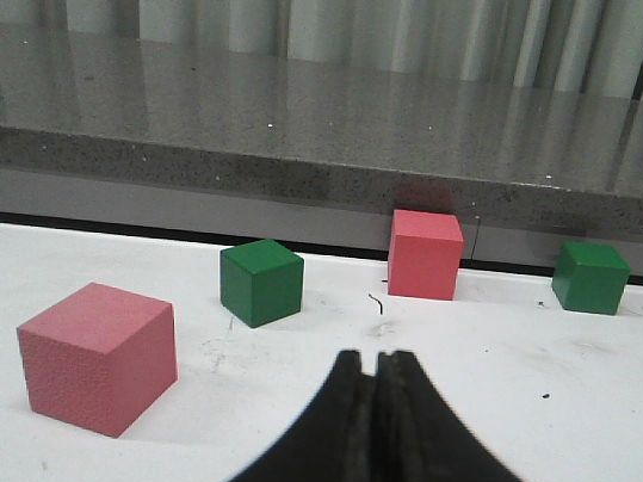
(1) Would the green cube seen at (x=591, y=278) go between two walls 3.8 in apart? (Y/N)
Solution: Y
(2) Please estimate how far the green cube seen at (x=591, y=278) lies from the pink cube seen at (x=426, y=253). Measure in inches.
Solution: 5.9
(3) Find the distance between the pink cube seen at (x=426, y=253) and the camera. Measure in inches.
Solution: 20.0
